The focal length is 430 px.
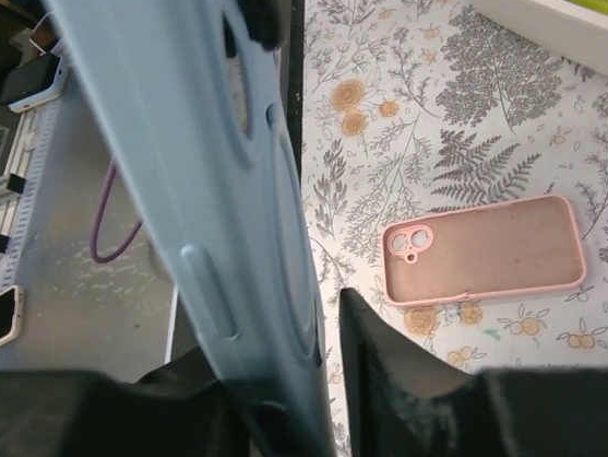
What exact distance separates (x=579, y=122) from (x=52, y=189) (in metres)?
0.714

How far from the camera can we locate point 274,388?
72 millimetres

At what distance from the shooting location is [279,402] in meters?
0.074

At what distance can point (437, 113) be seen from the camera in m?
0.412

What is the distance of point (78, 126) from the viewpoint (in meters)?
0.719

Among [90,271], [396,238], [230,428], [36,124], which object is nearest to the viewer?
[230,428]

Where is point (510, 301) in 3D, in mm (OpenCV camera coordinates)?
(160, 56, 324)

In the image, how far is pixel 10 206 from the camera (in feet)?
2.411

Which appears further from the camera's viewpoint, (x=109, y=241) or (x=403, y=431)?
(x=109, y=241)

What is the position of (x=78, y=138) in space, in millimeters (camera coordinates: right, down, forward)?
(-370, -147, 707)

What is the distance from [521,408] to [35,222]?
0.785m

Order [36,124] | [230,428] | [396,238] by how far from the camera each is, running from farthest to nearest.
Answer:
[36,124] > [396,238] > [230,428]

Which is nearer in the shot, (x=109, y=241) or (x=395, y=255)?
(x=395, y=255)

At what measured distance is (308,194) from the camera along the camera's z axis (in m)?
0.449

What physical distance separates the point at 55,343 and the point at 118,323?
11.7 centimetres

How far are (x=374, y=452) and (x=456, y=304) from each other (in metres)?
0.297

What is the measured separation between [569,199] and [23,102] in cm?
88.5

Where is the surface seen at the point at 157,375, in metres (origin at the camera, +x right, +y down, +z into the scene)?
(-0.026, 0.026, 0.075)

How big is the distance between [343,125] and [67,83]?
1.956 feet

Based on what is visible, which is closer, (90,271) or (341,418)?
(341,418)

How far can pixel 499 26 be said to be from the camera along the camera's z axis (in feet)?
1.354

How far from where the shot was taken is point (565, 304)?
1.003 ft

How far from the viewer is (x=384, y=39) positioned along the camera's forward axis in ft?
1.558
